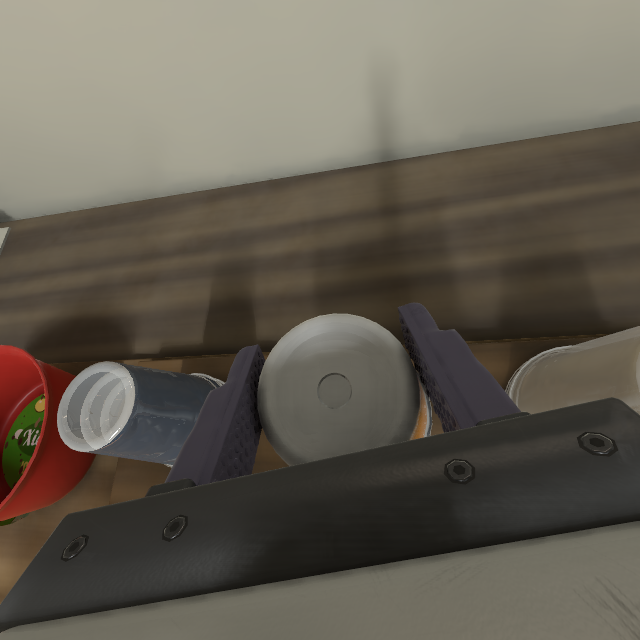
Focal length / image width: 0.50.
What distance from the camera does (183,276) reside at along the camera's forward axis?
37.6 centimetres

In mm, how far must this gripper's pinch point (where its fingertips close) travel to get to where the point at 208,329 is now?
226

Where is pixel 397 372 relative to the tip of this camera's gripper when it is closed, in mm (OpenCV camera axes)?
(21, 7, -35)

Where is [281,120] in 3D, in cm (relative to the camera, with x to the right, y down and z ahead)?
(-4.1, -21.2, 35.8)

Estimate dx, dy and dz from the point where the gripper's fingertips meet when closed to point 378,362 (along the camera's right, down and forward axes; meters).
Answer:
(0.015, 0.004, -0.031)

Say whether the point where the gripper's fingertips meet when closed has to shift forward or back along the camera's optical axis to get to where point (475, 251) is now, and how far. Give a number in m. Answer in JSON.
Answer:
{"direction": "forward", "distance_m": 0.161}

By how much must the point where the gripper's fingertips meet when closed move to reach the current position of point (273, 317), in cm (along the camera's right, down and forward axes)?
(-5.1, -1.3, 18.1)

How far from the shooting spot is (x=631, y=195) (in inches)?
11.87

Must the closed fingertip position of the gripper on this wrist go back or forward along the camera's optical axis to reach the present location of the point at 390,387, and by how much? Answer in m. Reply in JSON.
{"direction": "back", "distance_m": 0.035}

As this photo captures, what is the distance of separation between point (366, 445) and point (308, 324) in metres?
0.048

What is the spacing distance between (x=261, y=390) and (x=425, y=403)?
7.6 cm

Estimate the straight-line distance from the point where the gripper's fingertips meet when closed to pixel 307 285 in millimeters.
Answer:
192

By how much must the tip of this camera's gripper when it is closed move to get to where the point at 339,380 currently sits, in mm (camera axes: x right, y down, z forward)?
(2, 11, -30)

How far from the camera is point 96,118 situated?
35.7cm

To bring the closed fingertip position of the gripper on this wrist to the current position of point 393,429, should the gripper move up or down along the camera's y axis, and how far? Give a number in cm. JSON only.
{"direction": "down", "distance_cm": 2.5}

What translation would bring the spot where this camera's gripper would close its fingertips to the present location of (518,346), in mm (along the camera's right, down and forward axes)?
(141, 8, 96)

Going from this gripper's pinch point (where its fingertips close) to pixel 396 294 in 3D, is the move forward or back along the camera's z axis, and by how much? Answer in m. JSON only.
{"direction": "forward", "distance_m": 0.163}

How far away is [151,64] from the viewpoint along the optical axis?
307 millimetres

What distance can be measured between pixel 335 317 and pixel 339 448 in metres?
0.047

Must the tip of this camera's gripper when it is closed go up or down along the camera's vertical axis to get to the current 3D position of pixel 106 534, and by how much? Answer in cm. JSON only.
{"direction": "down", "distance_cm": 2.9}
